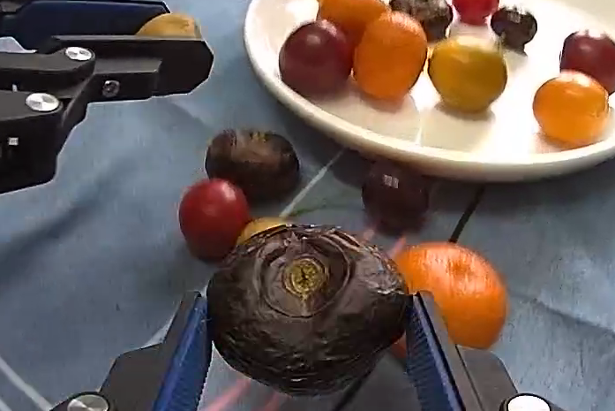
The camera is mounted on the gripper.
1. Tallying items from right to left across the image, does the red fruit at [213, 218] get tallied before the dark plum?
no
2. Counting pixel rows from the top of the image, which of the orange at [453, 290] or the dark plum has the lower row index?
the dark plum
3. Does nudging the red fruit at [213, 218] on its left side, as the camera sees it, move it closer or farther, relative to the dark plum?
closer
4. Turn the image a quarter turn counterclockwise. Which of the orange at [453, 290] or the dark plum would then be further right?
the orange
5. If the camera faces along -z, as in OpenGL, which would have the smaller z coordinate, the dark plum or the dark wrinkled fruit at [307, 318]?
the dark plum
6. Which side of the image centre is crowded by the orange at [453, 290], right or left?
right
